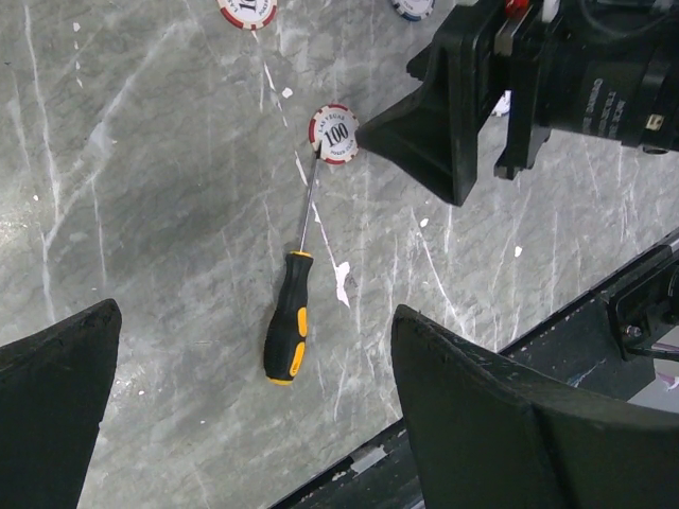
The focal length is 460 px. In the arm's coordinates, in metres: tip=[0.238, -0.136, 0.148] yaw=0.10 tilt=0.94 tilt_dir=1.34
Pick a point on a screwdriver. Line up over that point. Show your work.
Screwdriver: at (285, 336)
Going straight down, the gripper lands at: (171, 282)
Gap right in the picture: about 0.067 m
Gap up in the picture: about -0.034 m
Picture right, in the arm's axes = (cos(yaw), sin(yaw)) = (cos(0.10), sin(0.10)) = (0.995, 0.100)
Picture up, in the arm's axes = (-sin(yaw), cos(yaw)) = (-0.100, 0.995)
Move = gap right * picture right + gap up * picture up = 0.067 * (0.995, 0.100) + (-0.034) * (-0.100, 0.995) = (0.070, -0.027) m
Target = tip + move = (0.238, -0.136) + (0.070, -0.027) = (0.308, -0.163) m
Length of the move = sqrt(0.070^2 + (-0.027)^2) = 0.075 m
Lined up before moving (within 0.02 m)? 0.075 >= 0.02, so no
